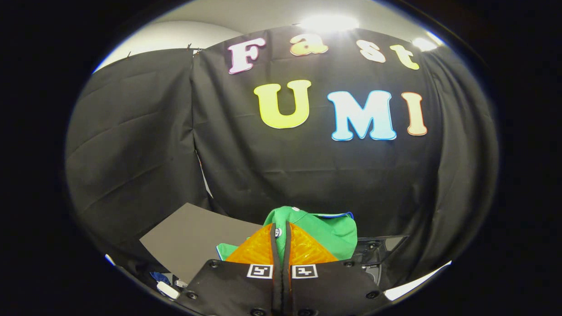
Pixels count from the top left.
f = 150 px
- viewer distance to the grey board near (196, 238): 31.7 centimetres.
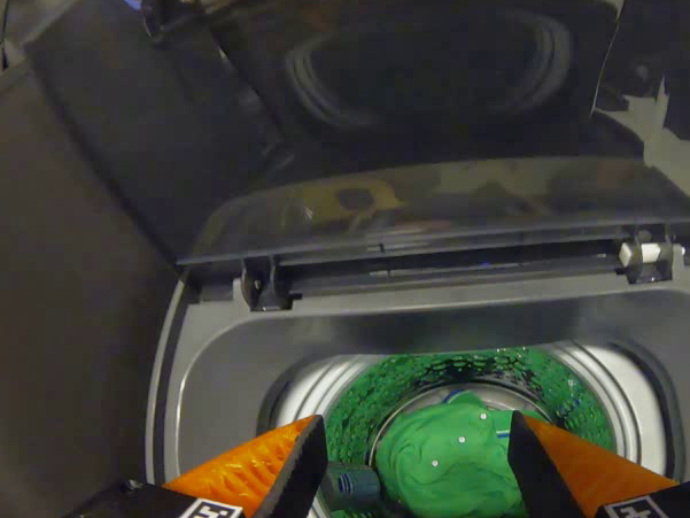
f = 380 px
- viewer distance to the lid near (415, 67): 12.8 centimetres.
